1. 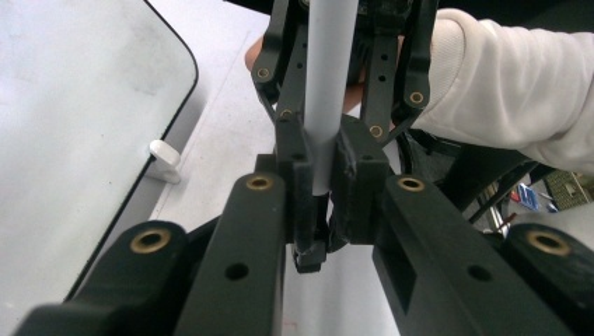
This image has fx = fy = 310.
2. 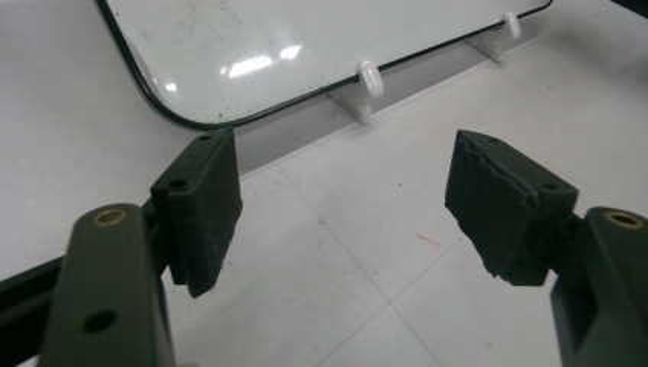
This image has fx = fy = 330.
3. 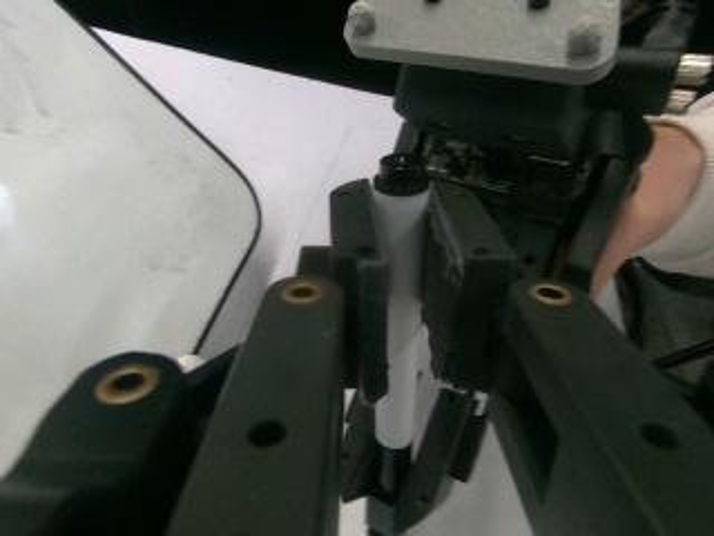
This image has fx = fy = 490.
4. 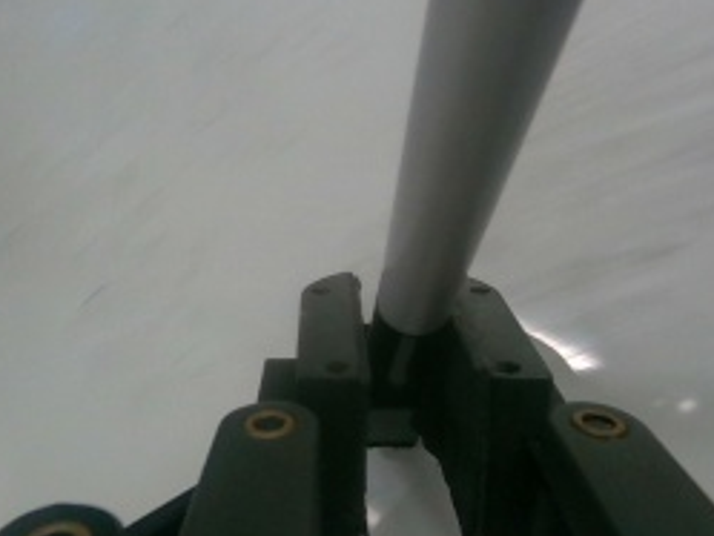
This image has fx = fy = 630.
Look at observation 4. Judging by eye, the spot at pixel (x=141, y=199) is 17.9 cm from the camera.
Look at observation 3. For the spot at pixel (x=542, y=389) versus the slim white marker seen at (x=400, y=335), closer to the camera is the spot at pixel (x=542, y=389).
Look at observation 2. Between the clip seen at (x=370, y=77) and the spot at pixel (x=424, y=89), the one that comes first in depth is the clip seen at (x=370, y=77).
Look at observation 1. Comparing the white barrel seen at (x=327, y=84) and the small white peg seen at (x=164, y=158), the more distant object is the small white peg.
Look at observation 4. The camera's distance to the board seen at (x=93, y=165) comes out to 19.7 cm.
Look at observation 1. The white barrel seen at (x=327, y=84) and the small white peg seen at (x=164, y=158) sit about 15.6 cm from each other.
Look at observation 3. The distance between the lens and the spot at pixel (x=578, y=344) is 6.2 cm.
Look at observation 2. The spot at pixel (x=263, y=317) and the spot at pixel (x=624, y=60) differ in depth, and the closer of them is the spot at pixel (x=263, y=317).
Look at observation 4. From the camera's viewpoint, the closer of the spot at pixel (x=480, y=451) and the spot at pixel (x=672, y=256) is the spot at pixel (x=480, y=451).
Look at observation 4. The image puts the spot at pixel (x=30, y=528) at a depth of 5.7 cm.
